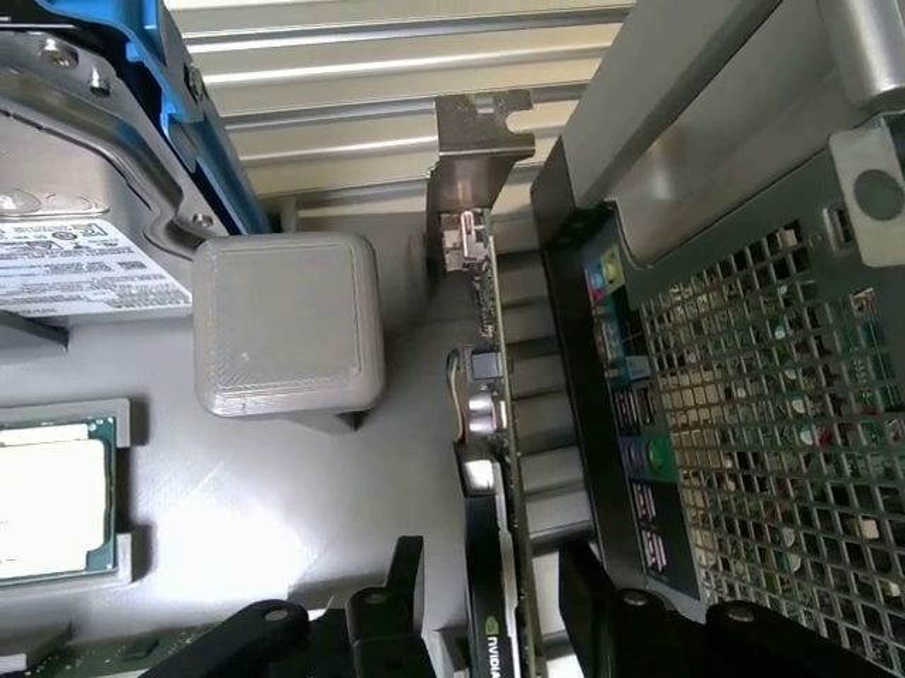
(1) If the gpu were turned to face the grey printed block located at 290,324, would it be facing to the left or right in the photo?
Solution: left
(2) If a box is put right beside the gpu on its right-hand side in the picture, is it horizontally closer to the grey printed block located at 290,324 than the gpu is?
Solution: no
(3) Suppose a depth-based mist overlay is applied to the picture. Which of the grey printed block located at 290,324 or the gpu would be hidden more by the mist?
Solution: the gpu
